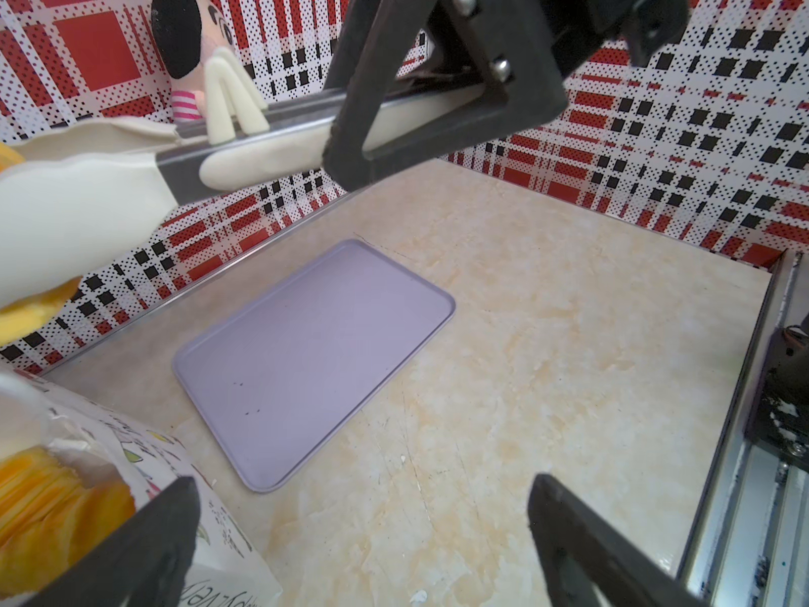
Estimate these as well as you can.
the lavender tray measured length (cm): 38.5
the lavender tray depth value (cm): 48.6
